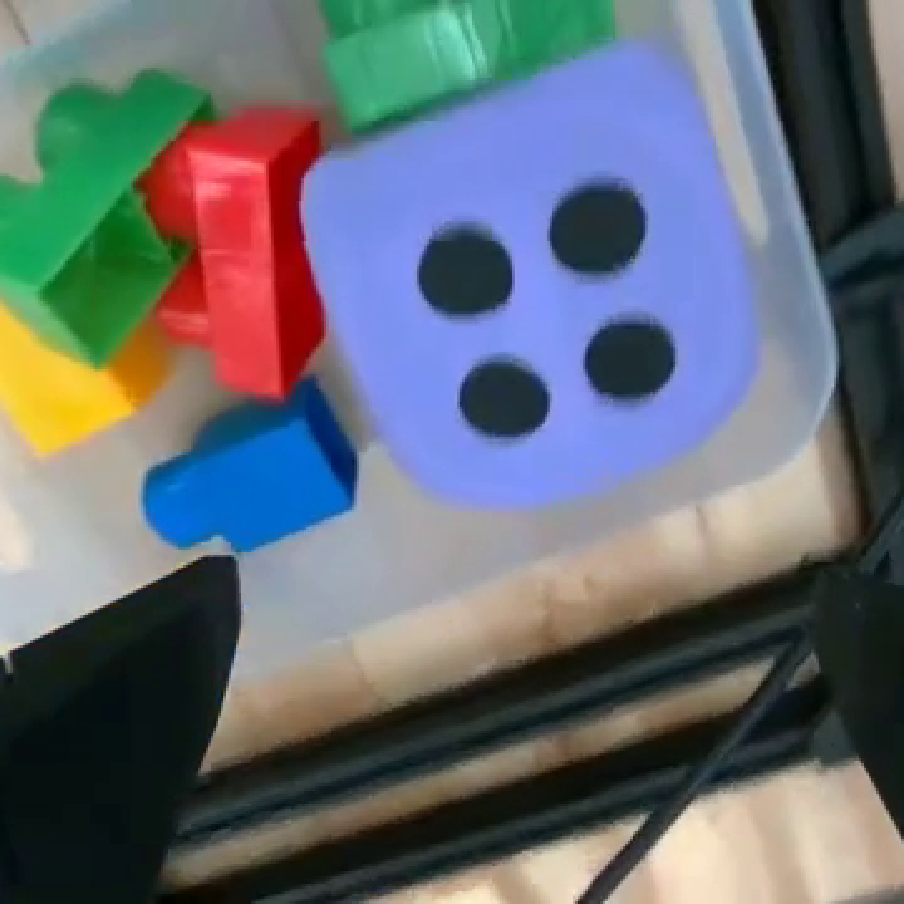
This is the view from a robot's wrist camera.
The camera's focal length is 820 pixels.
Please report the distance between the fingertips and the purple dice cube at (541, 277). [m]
about 0.065 m
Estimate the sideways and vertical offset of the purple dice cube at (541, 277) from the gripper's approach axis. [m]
0.005 m right; 0.034 m up
